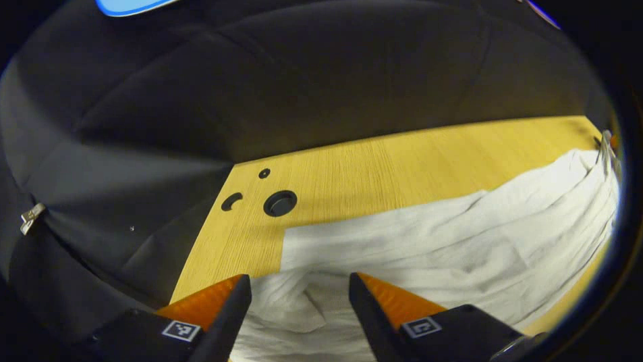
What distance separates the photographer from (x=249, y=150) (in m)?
0.388

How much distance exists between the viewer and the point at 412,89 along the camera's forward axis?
0.263 m

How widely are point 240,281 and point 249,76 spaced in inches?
10.13

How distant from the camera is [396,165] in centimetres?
31.6

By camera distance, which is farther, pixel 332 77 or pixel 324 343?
pixel 332 77

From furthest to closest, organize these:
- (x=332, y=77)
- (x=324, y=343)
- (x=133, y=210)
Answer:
1. (x=133, y=210)
2. (x=332, y=77)
3. (x=324, y=343)

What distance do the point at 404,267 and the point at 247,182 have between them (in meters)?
0.303

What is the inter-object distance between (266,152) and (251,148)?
1.26 inches

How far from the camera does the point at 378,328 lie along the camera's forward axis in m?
0.080

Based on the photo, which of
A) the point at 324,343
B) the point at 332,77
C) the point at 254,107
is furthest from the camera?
the point at 254,107

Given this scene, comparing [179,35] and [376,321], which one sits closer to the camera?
[376,321]

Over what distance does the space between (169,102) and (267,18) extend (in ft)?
0.666

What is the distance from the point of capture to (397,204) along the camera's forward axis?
259mm

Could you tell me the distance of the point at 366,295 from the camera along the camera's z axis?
0.111m

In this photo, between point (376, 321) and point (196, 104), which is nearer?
point (376, 321)

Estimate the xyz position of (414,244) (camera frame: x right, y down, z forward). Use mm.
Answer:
(99, 74, 204)

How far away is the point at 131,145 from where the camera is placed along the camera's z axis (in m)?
0.296

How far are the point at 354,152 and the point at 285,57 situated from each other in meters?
0.209

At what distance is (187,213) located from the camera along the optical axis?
43.4 cm

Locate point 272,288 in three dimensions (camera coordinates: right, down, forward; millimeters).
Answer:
(-44, 117, 178)

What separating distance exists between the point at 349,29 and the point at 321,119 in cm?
16.5

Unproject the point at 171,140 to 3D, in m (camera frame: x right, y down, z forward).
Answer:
(-0.274, -0.086, 0.322)

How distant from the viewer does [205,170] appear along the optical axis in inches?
16.36
